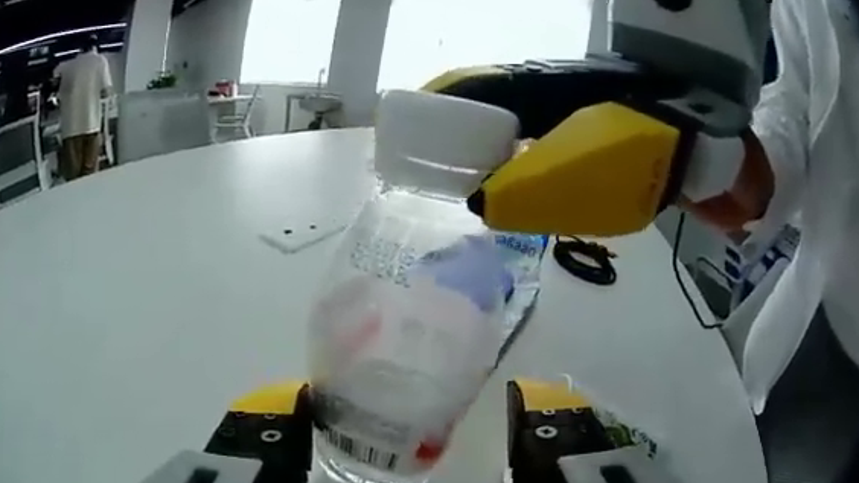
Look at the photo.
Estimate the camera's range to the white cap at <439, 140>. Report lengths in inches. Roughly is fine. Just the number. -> 2
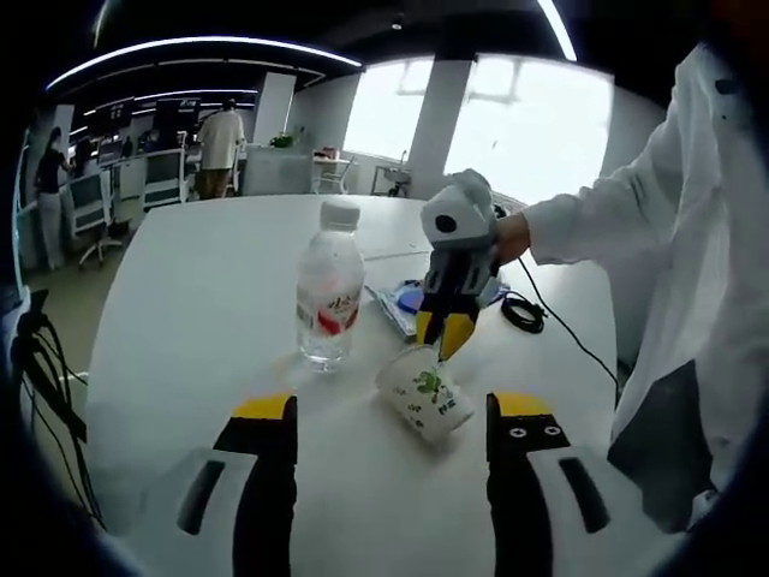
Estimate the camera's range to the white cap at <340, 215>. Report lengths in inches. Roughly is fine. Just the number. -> 7
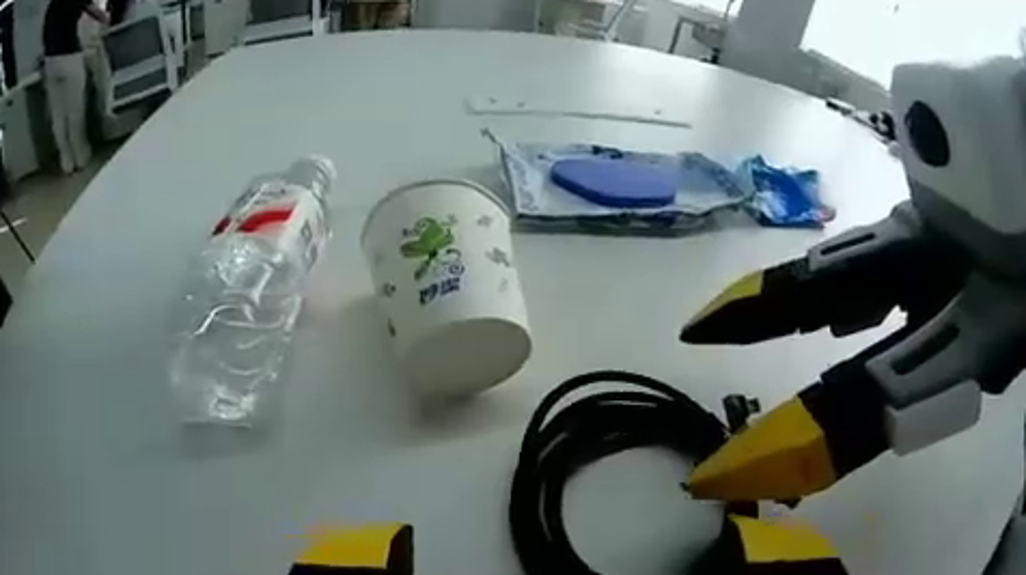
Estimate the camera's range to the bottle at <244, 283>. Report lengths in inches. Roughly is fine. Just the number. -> 6
